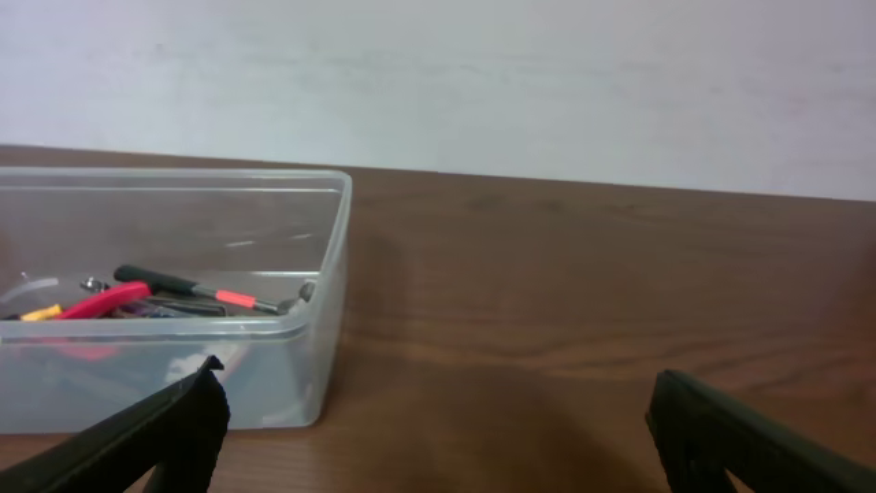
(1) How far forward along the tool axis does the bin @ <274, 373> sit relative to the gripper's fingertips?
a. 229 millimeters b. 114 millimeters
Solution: b. 114 millimeters
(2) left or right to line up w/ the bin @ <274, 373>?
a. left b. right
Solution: a. left
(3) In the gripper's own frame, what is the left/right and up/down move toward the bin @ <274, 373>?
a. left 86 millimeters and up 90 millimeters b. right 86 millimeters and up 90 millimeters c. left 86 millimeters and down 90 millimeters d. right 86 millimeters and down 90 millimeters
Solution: c. left 86 millimeters and down 90 millimeters
